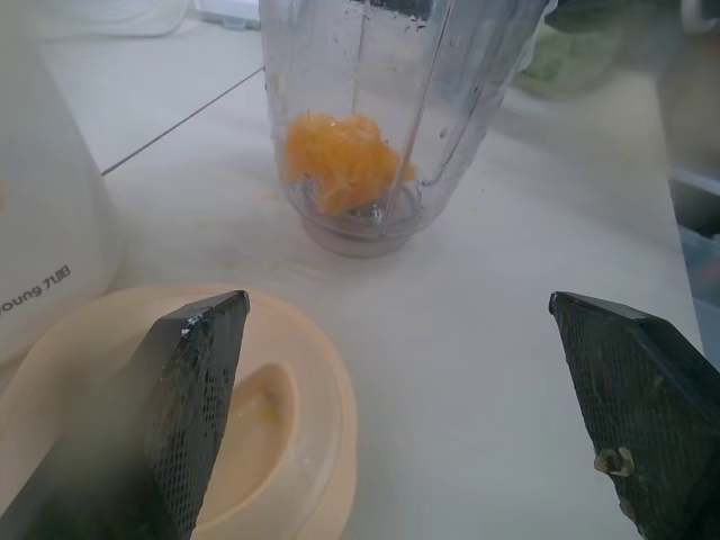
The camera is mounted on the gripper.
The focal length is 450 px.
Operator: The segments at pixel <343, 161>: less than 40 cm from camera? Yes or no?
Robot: yes
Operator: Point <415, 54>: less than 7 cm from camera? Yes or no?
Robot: no
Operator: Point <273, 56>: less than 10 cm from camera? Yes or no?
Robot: no
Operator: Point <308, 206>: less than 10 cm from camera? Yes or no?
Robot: no
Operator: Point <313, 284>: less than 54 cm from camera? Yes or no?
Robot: yes
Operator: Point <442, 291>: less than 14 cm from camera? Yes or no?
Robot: no
